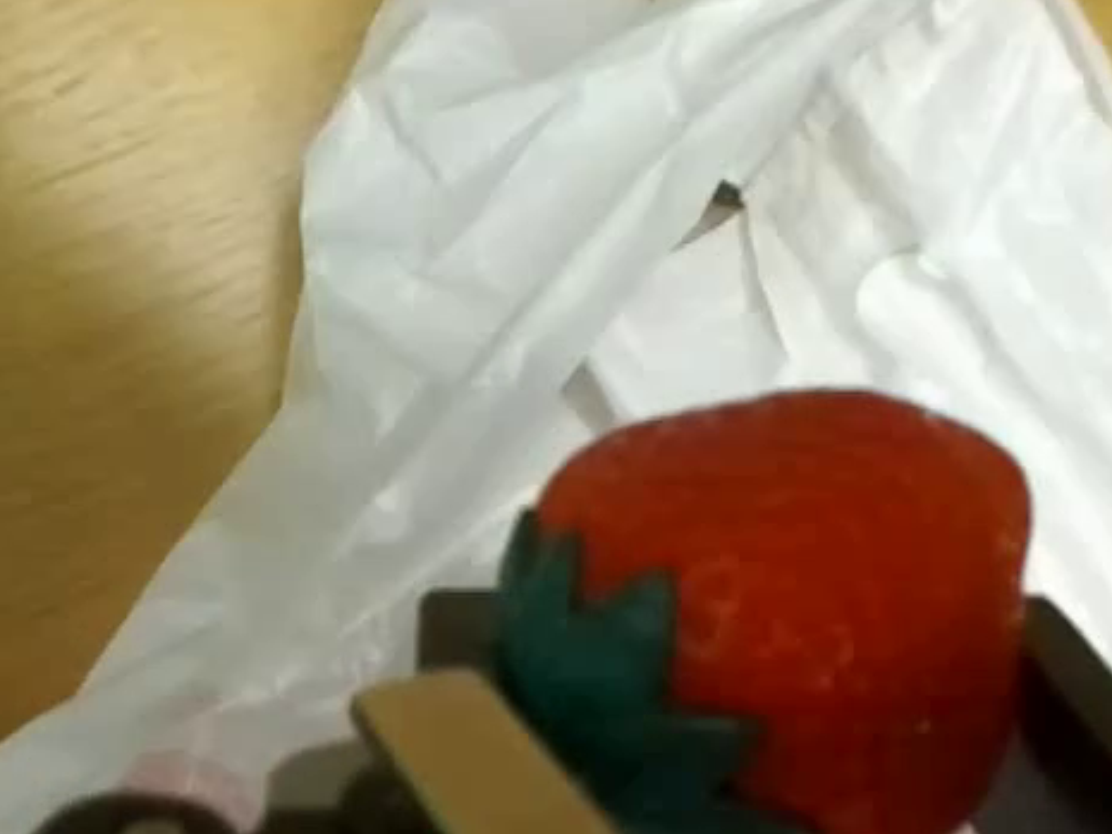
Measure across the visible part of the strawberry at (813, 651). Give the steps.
Actual size: about 4.5 cm
Opposite edges: (498, 632), (1016, 664)
Size in the image = sqrt((1016 - 498)^2 + (664 - 632)^2) = 519 px
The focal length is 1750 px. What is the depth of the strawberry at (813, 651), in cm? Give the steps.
Depth = focal length * actual size / size in the image = 1750 * 4.5 / 519 = 15.2 cm
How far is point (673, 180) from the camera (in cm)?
26.9
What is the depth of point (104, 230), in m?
0.325
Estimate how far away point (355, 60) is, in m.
0.333
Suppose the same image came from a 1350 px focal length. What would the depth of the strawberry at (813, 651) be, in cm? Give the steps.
Depth = focal length * actual size / size in the image = 1350 * 4.5 / 519 = 11.7 cm
